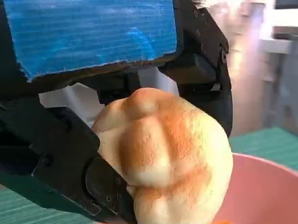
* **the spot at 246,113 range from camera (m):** 1.853
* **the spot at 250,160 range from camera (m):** 0.283
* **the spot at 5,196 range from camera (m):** 0.391
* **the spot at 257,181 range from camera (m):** 0.280
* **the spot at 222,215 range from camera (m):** 0.293
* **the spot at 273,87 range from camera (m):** 1.001
